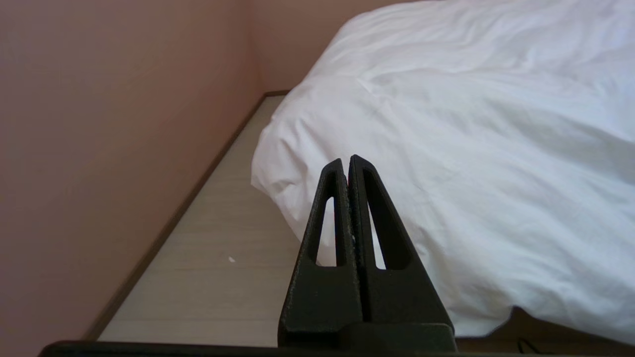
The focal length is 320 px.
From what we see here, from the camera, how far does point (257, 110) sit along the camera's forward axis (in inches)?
85.87

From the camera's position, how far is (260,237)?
1167mm

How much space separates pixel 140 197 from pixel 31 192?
1.259 feet

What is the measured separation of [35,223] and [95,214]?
0.594ft

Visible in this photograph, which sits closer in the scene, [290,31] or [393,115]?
[393,115]

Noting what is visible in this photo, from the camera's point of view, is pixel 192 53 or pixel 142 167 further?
pixel 192 53

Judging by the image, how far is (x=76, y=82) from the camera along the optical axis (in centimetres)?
98.6

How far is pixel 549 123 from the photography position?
414 millimetres

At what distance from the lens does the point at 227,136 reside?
1859 millimetres

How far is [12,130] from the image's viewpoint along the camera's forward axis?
2.617 ft

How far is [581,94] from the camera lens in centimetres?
43.9

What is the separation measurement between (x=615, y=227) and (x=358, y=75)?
17.54 inches

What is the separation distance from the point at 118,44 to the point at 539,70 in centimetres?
127.9

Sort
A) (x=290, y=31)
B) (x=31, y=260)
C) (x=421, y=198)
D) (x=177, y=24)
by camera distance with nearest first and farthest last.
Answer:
1. (x=421, y=198)
2. (x=31, y=260)
3. (x=177, y=24)
4. (x=290, y=31)

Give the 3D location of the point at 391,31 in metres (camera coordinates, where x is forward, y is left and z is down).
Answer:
(0.870, -0.199, -0.410)

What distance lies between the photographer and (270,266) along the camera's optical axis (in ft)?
3.513

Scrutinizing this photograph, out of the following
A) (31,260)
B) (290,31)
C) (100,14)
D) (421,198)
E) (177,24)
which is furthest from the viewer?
(290,31)

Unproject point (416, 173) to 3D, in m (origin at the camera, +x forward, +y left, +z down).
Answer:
(0.404, -0.123, -0.012)

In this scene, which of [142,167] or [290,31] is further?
[290,31]

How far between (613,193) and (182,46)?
1.612 m

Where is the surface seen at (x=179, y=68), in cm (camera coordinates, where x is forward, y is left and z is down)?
(146.2, 63.3, -52.4)

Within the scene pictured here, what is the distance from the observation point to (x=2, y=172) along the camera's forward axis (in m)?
0.768

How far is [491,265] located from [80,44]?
1270 mm
